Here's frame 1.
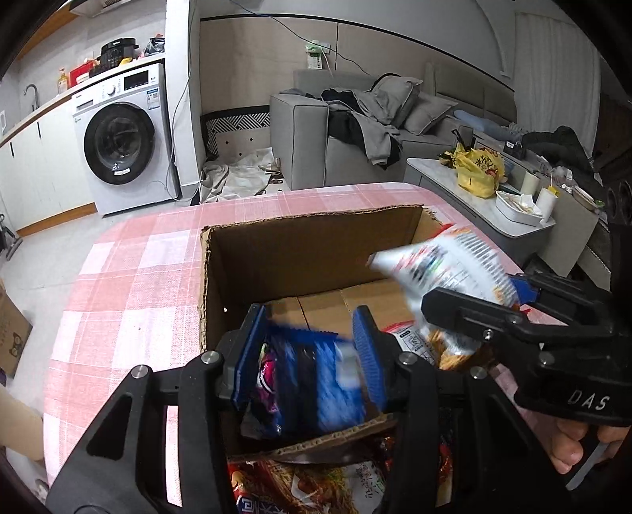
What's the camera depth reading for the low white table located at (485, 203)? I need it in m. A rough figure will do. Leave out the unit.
0.9

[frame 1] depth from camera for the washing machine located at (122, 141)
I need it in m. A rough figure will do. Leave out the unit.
1.2

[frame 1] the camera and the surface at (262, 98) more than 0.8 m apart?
yes

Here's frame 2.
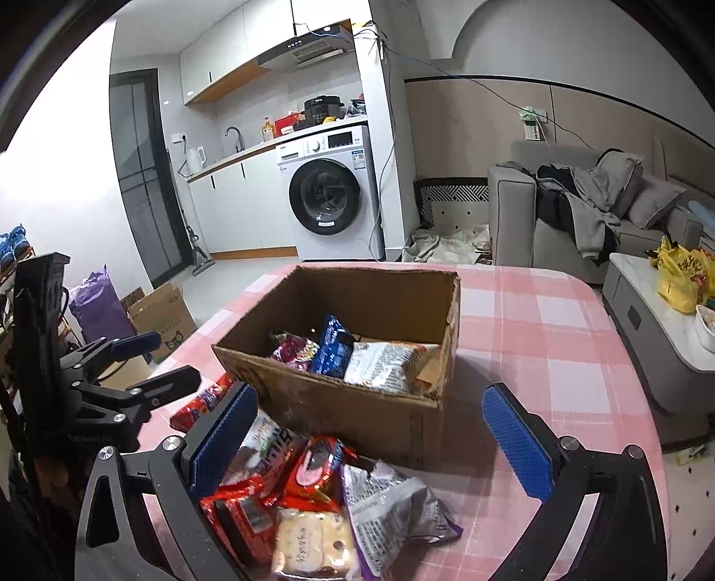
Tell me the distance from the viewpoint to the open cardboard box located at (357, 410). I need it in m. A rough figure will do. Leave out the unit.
0.2

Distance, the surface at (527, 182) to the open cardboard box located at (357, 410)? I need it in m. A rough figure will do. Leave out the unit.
1.5

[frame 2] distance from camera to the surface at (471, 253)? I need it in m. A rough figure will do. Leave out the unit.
1.9

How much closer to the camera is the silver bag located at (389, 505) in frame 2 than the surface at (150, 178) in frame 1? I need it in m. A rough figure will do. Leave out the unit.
1.2

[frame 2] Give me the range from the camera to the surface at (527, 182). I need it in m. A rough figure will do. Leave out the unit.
1.2

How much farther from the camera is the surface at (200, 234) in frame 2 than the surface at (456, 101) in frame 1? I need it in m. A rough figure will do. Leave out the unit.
0.5

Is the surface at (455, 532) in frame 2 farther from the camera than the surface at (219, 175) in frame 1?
no

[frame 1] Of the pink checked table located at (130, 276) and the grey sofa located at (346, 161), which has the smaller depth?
pink checked table

